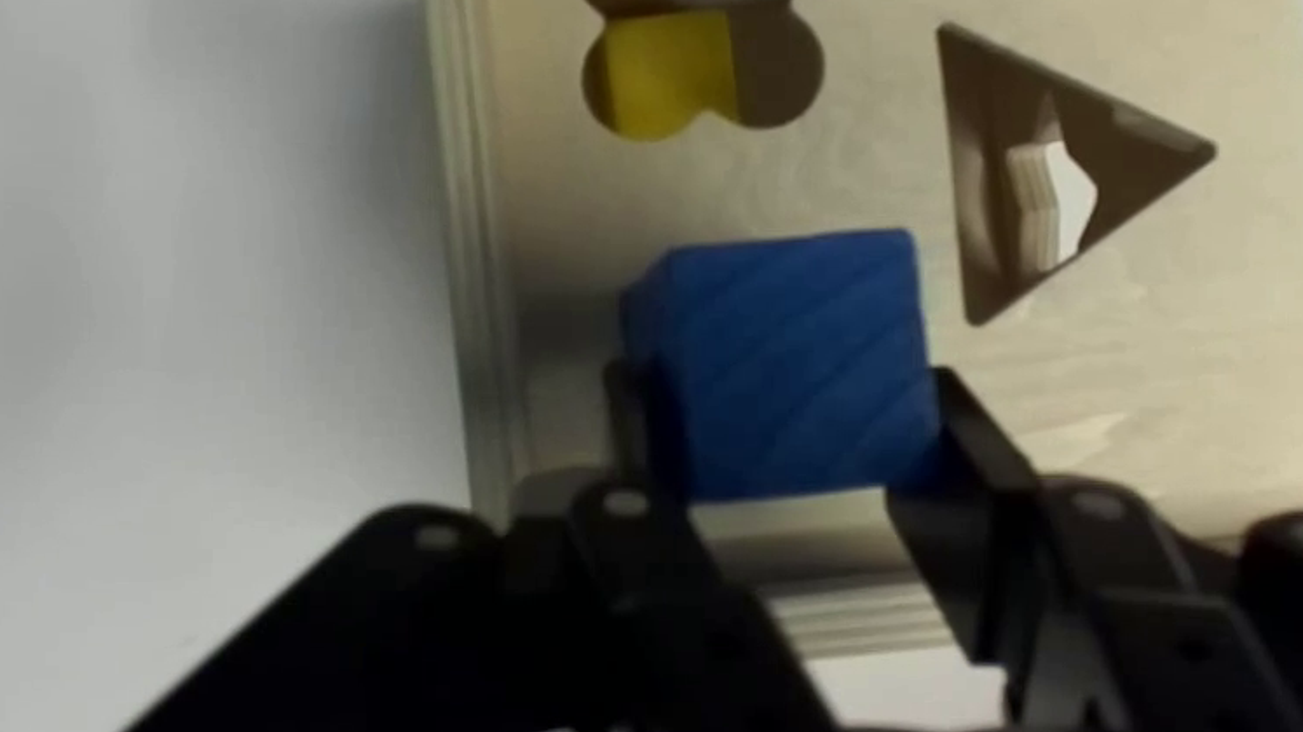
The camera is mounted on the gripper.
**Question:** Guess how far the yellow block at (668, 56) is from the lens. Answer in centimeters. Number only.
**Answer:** 20.5

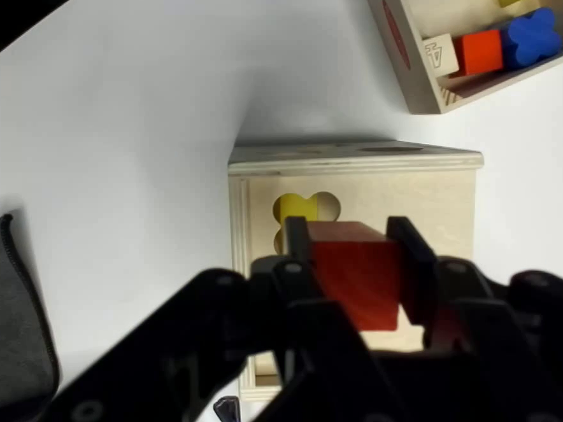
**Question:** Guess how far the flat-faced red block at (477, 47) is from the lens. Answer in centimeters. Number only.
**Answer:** 34.8

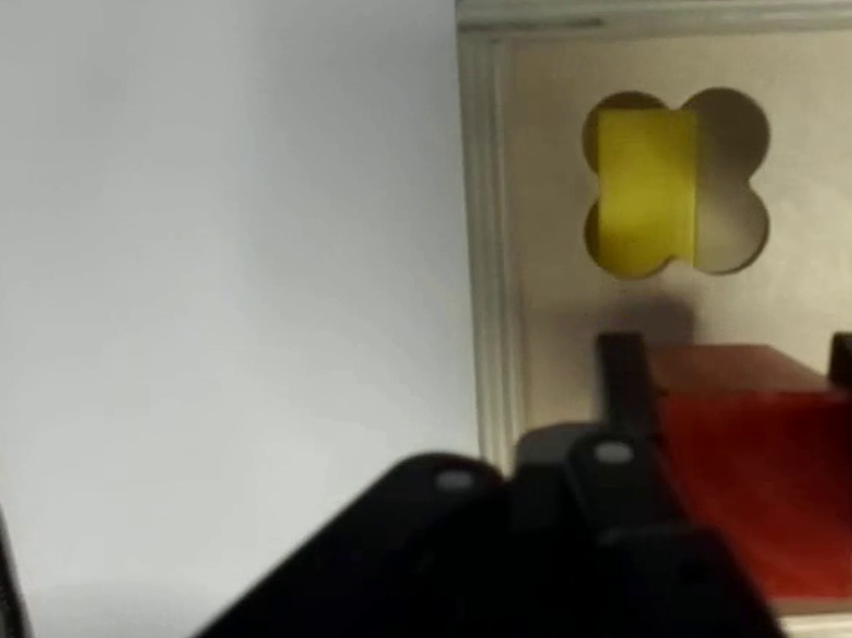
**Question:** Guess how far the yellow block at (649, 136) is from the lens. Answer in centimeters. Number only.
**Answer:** 21.6

